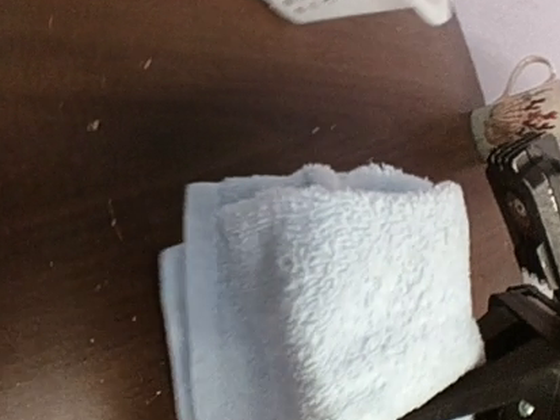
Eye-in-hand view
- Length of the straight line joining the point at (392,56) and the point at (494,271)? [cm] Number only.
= 30.2
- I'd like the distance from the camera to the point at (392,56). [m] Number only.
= 0.424
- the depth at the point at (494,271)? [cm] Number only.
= 53.7
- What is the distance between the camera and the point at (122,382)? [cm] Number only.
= 18.1
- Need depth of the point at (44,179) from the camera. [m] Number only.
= 0.171
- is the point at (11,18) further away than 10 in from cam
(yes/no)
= No
